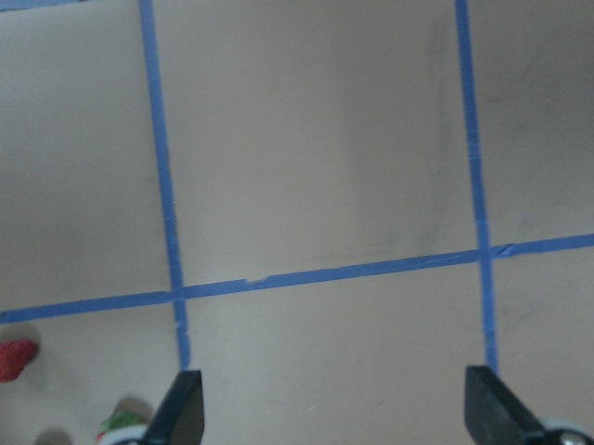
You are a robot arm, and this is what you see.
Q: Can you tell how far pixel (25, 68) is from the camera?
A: Around 33.0 cm
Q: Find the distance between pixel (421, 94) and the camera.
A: Around 33.8 cm
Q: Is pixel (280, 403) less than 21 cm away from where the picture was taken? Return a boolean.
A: False
